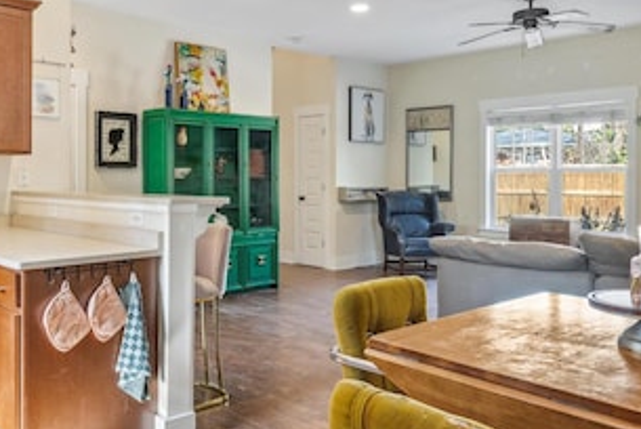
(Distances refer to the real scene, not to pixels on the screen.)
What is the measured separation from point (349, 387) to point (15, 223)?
335 centimetres

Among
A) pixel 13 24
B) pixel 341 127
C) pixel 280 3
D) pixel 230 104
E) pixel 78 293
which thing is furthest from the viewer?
pixel 341 127

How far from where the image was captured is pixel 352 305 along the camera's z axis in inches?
73.2

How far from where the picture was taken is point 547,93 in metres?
7.21

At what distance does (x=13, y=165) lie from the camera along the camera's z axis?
380cm

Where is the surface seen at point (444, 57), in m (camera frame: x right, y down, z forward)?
(1.56, -2.03, 7.98)

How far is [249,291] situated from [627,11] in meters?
4.51

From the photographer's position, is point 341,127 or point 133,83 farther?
point 341,127

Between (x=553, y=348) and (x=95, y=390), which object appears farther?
(x=95, y=390)

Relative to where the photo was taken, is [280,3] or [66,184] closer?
[66,184]

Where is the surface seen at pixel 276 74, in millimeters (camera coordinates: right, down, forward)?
(-642, -1976, 8545)

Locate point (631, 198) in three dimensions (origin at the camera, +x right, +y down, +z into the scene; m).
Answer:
(3.20, -0.19, 6.69)

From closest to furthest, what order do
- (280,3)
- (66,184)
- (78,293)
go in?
(78,293), (66,184), (280,3)

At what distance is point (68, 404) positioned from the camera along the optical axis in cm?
254

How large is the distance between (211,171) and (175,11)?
1.54 meters

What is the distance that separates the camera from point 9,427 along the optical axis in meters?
2.51

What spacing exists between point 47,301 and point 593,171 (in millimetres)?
6232

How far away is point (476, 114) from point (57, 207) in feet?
18.6

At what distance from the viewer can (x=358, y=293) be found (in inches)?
75.0

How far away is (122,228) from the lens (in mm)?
2951

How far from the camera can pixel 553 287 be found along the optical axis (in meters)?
4.30

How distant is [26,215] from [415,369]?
294cm

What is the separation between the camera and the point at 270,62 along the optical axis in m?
6.88
